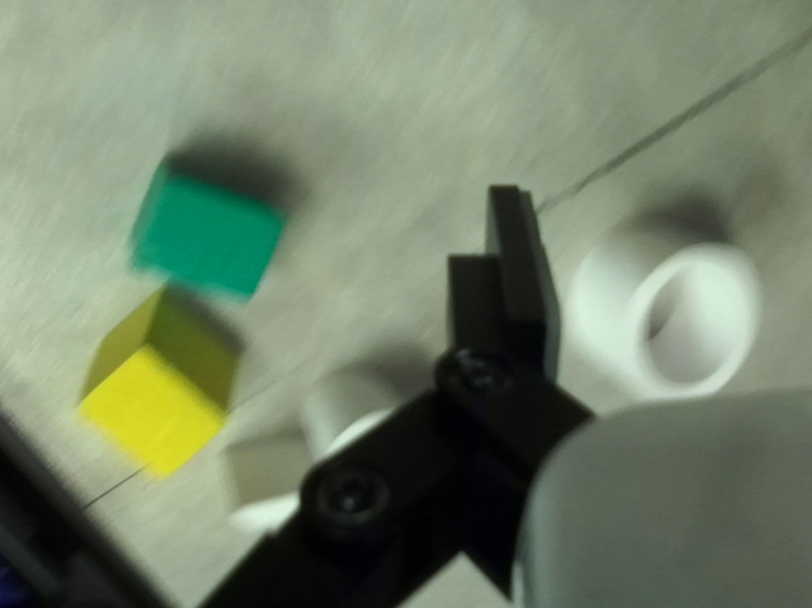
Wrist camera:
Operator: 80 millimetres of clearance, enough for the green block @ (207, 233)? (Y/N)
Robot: Y
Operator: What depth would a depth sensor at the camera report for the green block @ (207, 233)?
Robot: roughly 272 millimetres
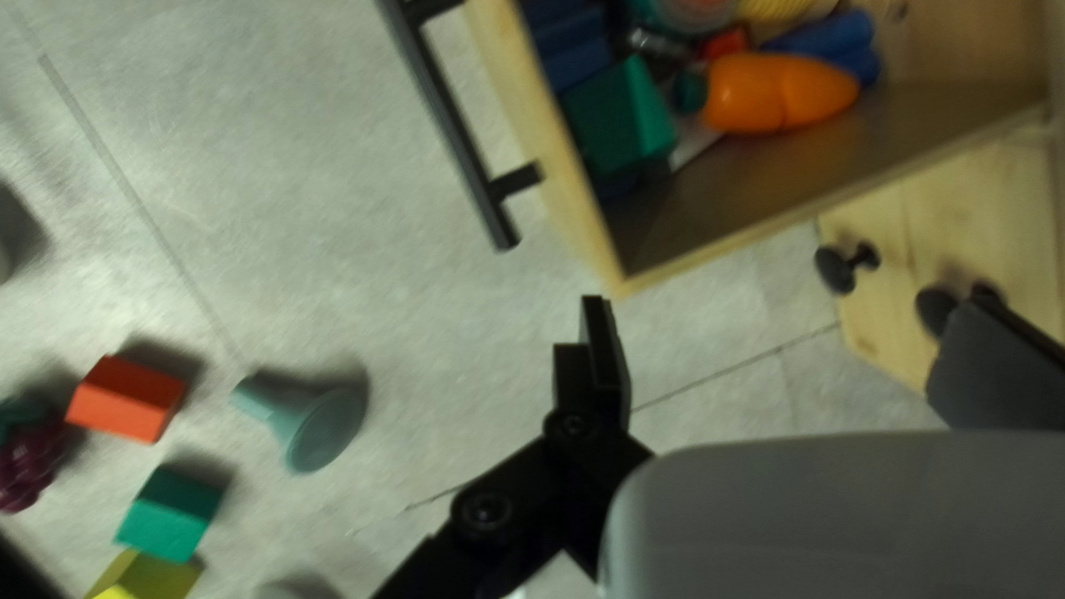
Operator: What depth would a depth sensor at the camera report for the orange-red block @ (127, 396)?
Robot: roughly 296 millimetres
